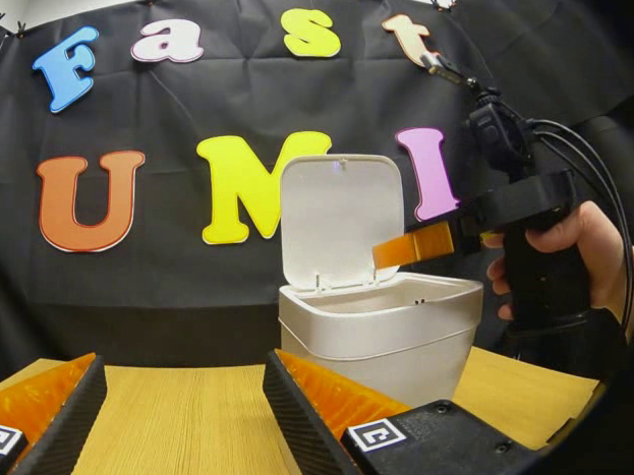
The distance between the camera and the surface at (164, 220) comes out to 69.3 cm.
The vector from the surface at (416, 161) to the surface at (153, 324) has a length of 81.3 cm.
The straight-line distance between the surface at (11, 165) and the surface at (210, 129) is 55.0 cm.
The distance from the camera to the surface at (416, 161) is 83.8 cm.
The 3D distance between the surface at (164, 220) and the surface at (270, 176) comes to 28.2 cm.
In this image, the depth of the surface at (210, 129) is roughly 73.5 cm.
